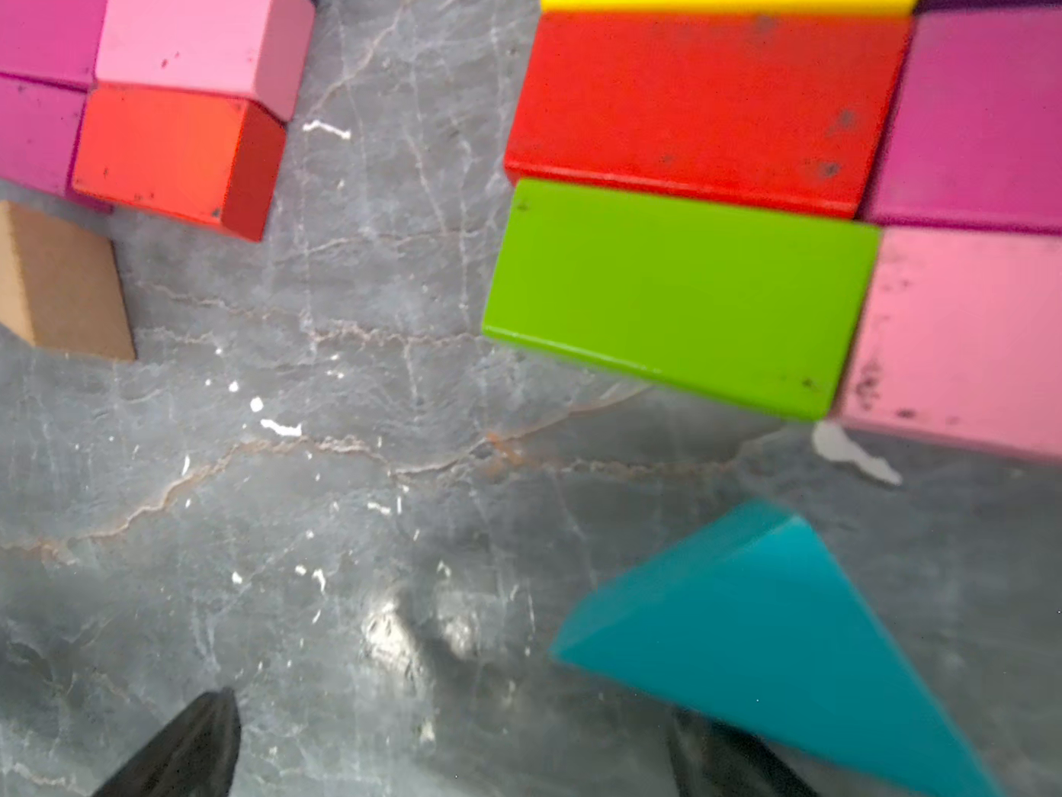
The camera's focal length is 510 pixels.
The distance from the teal wedge at [766, 657] to the green brick at [679, 299] is 0.054 m.
The distance between the lens and the pink brick at [1037, 348] is 0.072 m.
Relative to the camera, the teal wedge sits at a depth of 0.070 m.
